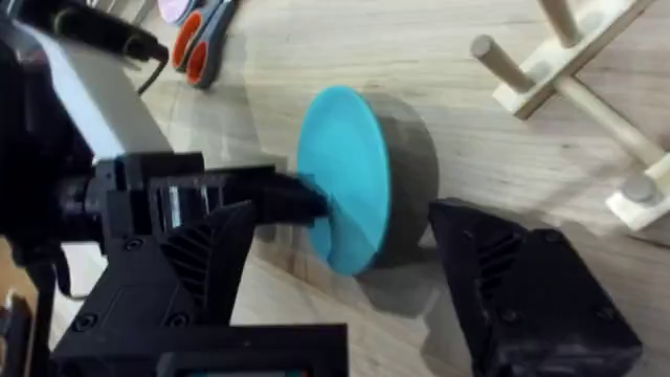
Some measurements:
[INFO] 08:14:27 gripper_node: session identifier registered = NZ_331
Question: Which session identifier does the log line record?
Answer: The recorded session identifier is NZ_331.

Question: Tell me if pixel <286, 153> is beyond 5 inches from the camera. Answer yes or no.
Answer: Yes.

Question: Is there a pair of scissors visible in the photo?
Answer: Yes, a pair of scissors is visible.

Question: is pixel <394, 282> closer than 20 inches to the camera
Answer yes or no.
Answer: Yes.

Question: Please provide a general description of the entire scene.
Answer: A black robotic gripper is positioned over a light wood-grain surface, with a turquoise plate between its jaws. A wooden rack with pegs stands at the upper right, and a pair of scissors with orange and dark handles lies near the top left.

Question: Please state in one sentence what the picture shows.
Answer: The picture shows a close view of a black gripper around a turquoise plate, with a wooden peg rack and scissors on the surface nearby.

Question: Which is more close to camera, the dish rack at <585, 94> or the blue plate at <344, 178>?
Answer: The dish rack.

